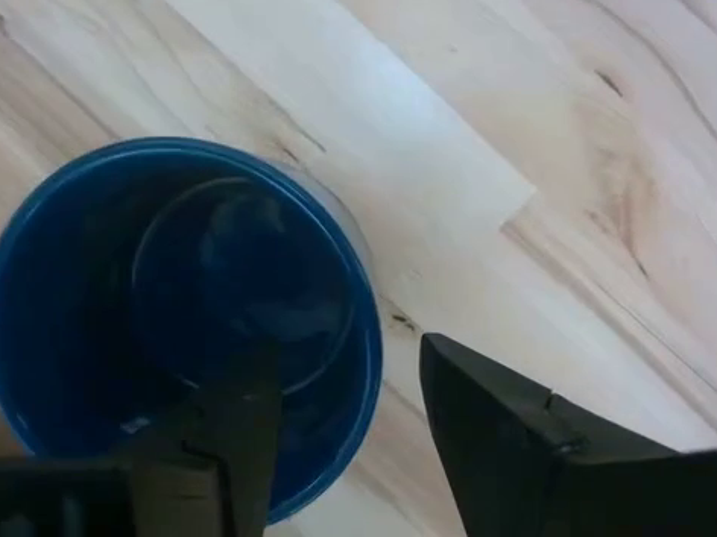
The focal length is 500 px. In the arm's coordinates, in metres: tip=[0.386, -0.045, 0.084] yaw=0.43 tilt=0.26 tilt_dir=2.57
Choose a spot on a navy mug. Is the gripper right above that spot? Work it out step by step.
Navy mug: pixel (178, 255)
Spot straight below the gripper: (363, 279)
Error right in the picture ~ -0.070 m
Error up in the picture ~ 0.010 m
Picture right, in the arm's axes = (cos(yaw), sin(yaw)) = (cos(0.43), sin(0.43)) = (0.909, 0.417)
Picture up, in the arm's axes = (-sin(yaw), cos(yaw)) = (-0.417, 0.909)
Move = error right * picture right + error up * picture up = -0.070 * (0.909, 0.417) + 0.010 * (-0.417, 0.909) = (-0.068, -0.020) m
New position = tip + move = (0.386, -0.045) + (-0.068, -0.020) = (0.318, -0.065) m
Length of the move = sqrt((-0.068)**2 + (-0.020)**2) = 0.071 m
Lined up (within 0.02 m)? 0.071 >= 0.02, so no
